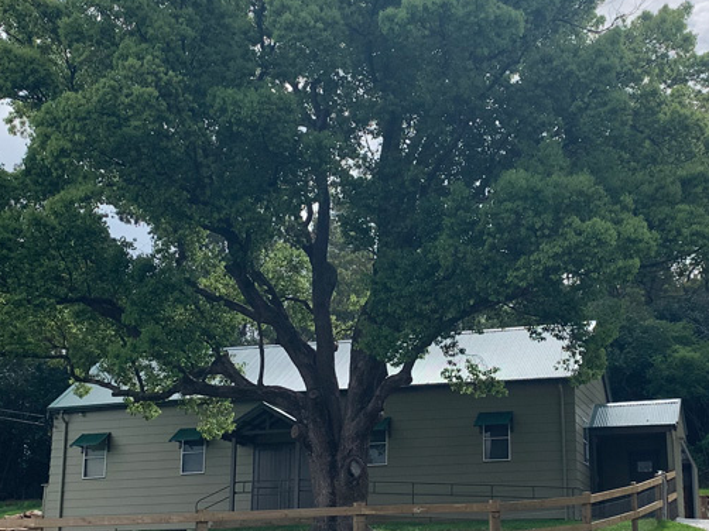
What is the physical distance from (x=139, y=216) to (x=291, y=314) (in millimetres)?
9732

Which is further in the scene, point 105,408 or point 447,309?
point 105,408

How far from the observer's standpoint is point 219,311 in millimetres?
23622

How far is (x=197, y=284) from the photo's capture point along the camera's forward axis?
21316mm

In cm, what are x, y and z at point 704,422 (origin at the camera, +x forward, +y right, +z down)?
(4139, 1349, 607)

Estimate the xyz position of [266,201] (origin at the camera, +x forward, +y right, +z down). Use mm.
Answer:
(19826, -1564, -1132)

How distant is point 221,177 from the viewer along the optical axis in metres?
19.1

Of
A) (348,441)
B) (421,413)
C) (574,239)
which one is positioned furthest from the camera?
(421,413)

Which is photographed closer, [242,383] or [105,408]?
[242,383]

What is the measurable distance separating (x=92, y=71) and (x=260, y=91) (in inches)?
128

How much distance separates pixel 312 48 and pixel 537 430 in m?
13.1

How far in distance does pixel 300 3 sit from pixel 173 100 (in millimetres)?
2667

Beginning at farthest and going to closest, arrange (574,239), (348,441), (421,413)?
(421,413) → (348,441) → (574,239)

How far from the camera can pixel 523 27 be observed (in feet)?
60.4

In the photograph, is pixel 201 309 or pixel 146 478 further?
pixel 146 478

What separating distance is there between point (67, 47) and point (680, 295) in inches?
1435

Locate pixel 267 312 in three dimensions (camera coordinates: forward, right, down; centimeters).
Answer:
(2240, -175, 98)

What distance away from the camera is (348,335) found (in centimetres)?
2888

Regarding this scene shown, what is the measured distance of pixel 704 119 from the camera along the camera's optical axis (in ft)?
68.0

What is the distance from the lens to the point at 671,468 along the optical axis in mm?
29206

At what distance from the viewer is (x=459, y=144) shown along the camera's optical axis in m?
20.5

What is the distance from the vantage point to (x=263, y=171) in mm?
19307

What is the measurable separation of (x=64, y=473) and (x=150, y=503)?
319 cm
